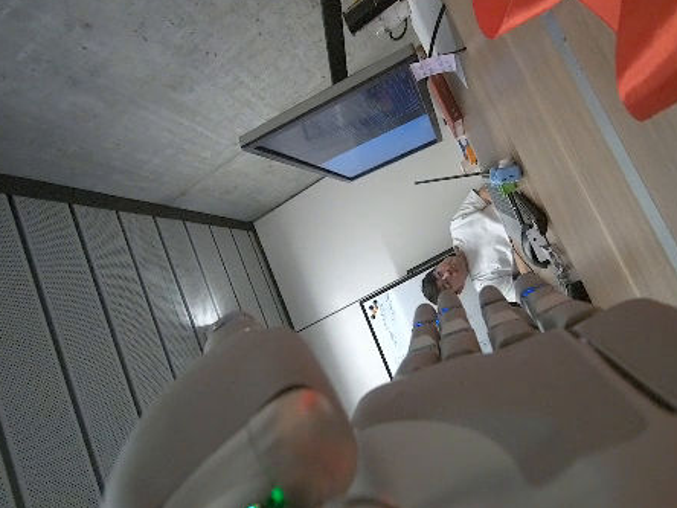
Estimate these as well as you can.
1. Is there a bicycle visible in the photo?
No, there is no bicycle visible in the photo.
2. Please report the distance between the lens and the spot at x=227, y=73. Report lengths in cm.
Approximately 144.3 centimeters
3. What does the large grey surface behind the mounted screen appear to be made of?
It appears to be made of concrete.
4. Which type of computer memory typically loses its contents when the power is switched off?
Random-access memory (RAM)
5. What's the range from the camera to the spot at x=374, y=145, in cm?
Approximately 97.9 centimeters
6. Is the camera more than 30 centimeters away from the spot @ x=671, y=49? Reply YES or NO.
NO
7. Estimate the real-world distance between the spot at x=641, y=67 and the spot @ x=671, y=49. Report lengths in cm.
Approximately 1.2 centimeters
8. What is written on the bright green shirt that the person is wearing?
The person's shirt is white rather than bright green.
